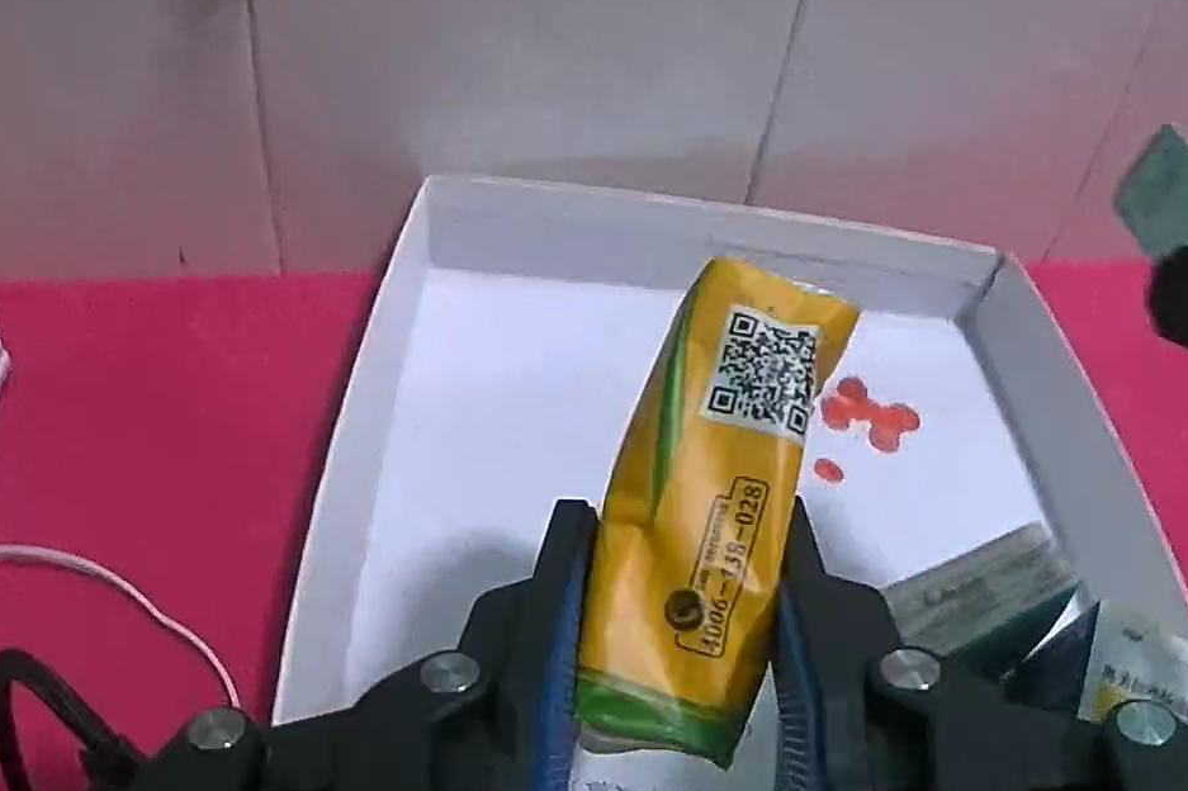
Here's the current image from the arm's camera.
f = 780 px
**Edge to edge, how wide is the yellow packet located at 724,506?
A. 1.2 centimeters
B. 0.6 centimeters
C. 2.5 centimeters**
C.

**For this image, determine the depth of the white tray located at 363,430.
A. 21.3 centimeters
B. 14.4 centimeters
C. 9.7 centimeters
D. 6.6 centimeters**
A.

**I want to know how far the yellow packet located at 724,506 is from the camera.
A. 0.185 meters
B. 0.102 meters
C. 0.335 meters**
B.

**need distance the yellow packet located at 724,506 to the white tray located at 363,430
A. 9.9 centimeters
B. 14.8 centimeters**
B.

